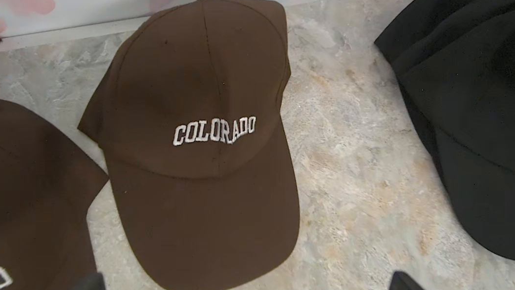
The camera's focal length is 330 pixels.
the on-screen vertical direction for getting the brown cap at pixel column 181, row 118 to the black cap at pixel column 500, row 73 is up
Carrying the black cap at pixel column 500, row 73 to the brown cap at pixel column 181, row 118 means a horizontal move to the left in the frame.
